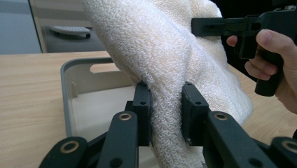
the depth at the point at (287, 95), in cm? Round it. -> 21
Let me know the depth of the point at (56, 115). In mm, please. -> 297
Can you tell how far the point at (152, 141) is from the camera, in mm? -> 90
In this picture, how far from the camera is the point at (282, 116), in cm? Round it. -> 44
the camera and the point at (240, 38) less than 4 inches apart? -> No.
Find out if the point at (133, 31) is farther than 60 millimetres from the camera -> Yes.
